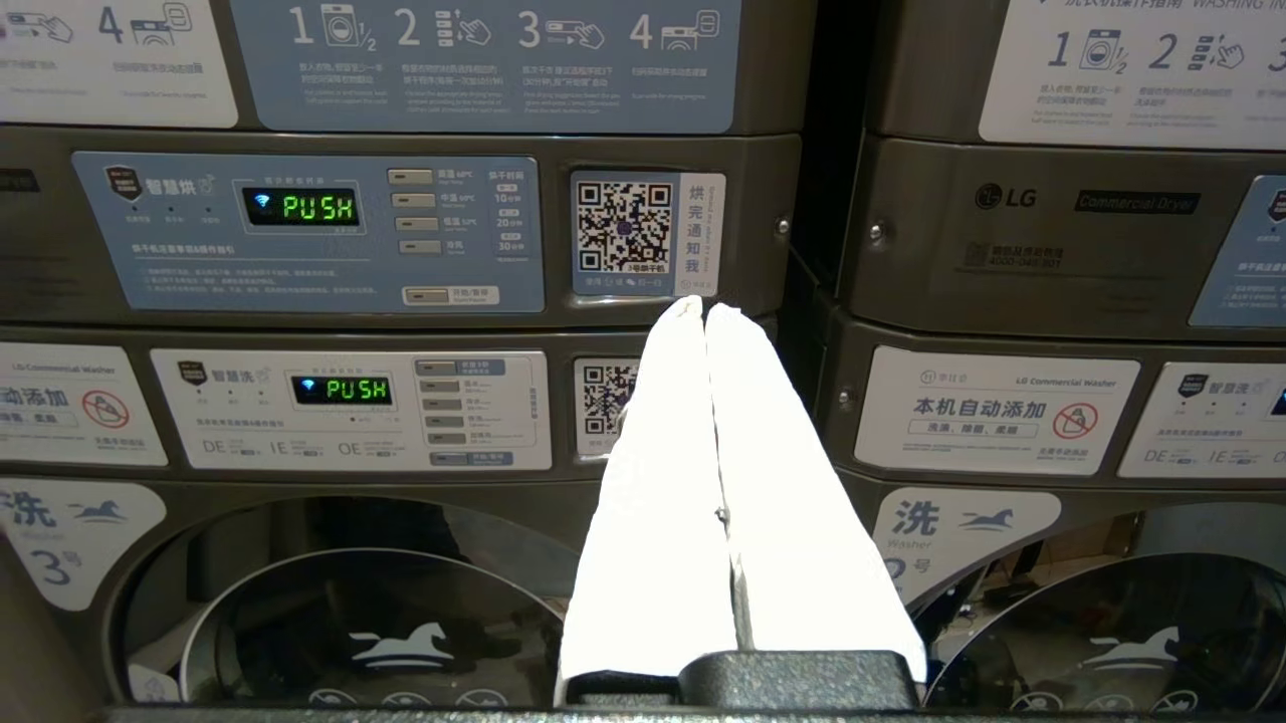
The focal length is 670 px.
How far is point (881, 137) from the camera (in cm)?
44.1
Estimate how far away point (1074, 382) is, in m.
0.49
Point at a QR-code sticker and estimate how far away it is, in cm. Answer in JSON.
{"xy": [605, 375], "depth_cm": 49.0}
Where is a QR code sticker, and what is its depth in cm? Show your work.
Location: (623, 209)
Endpoints: (578, 226), (672, 229)
Apparent size = sqrt((672 - 578)**2 + (229 - 226)**2) = 94 px
True size ~ 6.2 cm
Depth = focal length * true size / apparent size = 670 * 6.2 / 94 = 44.2 cm
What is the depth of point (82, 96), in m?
0.39
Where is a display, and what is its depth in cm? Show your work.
Location: (278, 207)
Endpoints: (245, 206), (356, 206)
Apparent size = 356 - 245 = 111 px
True size ~ 6.9 cm
Depth = focal length * true size / apparent size = 670 * 6.9 / 111 = 41.6 cm
